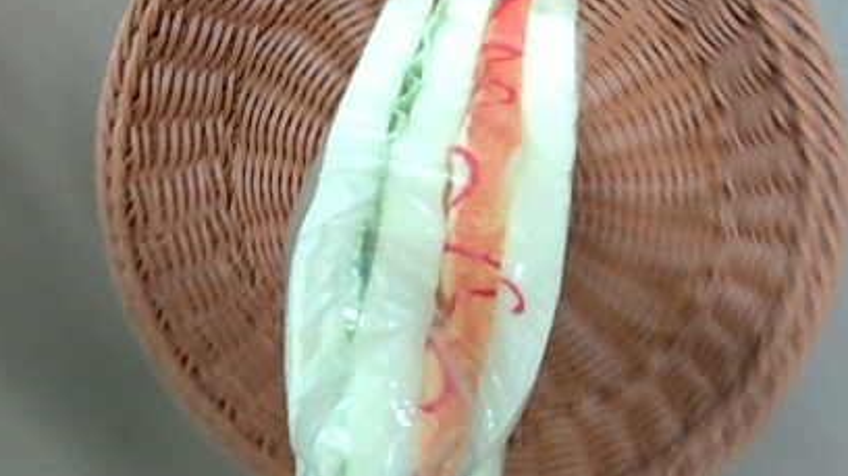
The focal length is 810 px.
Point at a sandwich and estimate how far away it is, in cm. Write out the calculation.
Location: (437, 271)
Endpoints: (286, 324), (541, 357)
Apparent size = √((541 − 286)² + (357 − 324)²) = 257 px
Physical size ≈ 4.6 cm
Distance from the camera = focal length × physical size ÷ apparent size = 810 × 4.6 ÷ 257 = 14.5 cm
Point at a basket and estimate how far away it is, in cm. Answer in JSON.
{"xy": [682, 169], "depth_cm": 32.6}
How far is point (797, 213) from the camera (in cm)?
28.4
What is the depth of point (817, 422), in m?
0.347
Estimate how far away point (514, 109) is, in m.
0.170
